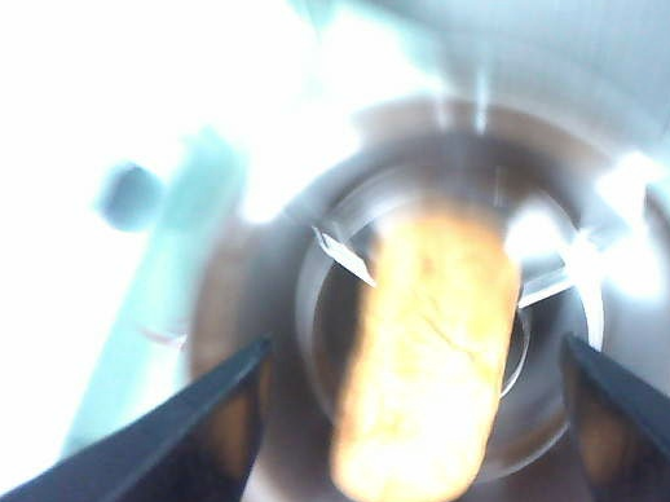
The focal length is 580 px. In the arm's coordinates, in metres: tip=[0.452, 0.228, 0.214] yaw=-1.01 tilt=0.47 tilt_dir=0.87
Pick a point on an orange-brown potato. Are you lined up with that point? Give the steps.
Orange-brown potato: at (426, 353)
Spot straight below the gripper: (441, 331)
Gap right in the picture ≈ -0.004 m
Gap up in the picture ≈ -0.007 m
Picture right, in the arm's axes = (cos(yaw), sin(yaw)) = (cos(-1.01), sin(-1.01)) = (0.532, -0.847)
Picture up, in the arm's axes = (-sin(yaw), cos(yaw)) = (0.847, 0.532)
Move = gap right · picture right + gap up · picture up = -0.004 · (0.532, -0.847) + (-0.007) · (0.847, 0.532) = (-0.008, 0.000) m
New position = tip + move = (0.452, 0.228) + (-0.008, 0.000) = (0.444, 0.228) m
Distance to move = √((-0.008)² + 0.000²) = 0.008 m
Lined up (within 0.02 m)? 0.008 < 0.02, so yes
